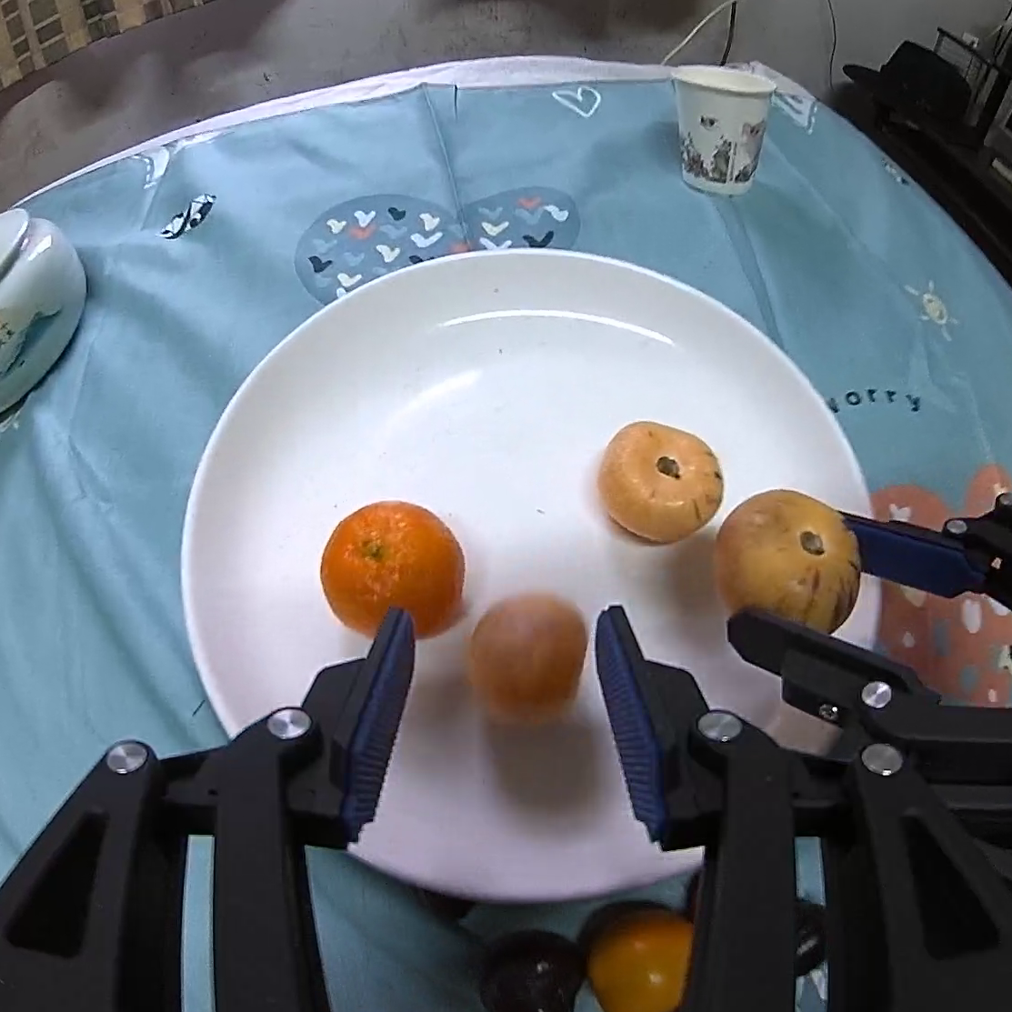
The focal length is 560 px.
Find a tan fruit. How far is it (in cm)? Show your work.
Pixel: (661, 480)
Opposite edges: (642, 541), (677, 429)
Apparent size = √((677 − 642)² + (541 − 429)²) = 117 px
Physical size ≈ 4.2 cm
Distance = focal length × physical size ÷ apparent size = 560 × 4.2 ÷ 117 = 20.1 cm
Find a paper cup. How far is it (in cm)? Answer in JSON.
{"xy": [723, 130], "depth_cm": 28.9}
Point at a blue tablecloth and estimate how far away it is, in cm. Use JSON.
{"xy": [95, 492], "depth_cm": 21.3}
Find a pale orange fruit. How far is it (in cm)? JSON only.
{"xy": [527, 657], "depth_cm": 14.5}
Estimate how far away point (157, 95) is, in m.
0.642
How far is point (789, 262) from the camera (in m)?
0.296
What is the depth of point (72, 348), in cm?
26.2
